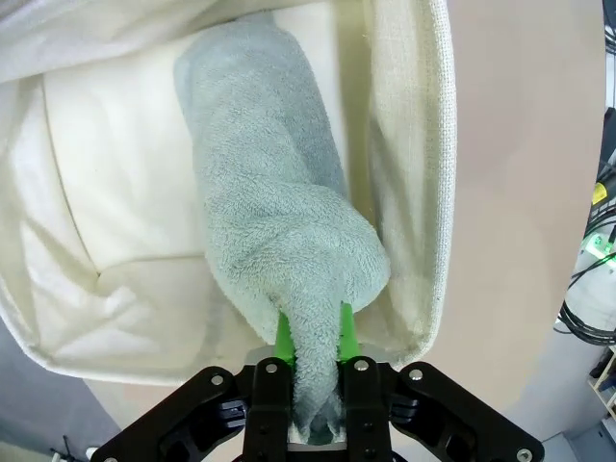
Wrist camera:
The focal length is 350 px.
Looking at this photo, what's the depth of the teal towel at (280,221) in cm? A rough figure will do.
Its depth is about 15 centimeters.
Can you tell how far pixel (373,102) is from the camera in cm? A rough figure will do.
I'd say 17 centimeters.
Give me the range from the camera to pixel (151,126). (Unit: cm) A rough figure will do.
It's about 23 centimeters away.
